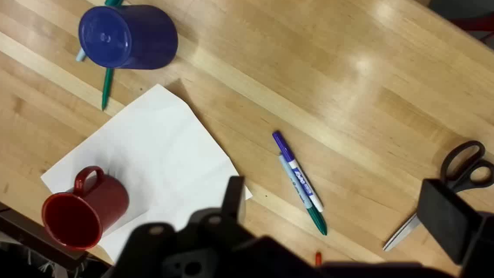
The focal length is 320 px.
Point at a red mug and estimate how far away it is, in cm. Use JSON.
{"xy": [108, 197], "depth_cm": 47.1}
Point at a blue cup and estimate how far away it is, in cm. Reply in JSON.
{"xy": [148, 38], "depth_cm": 36.1}
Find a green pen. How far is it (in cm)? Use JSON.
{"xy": [106, 89], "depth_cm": 45.2}
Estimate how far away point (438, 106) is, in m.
0.406
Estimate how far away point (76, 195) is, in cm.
43.3
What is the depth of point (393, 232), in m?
0.470
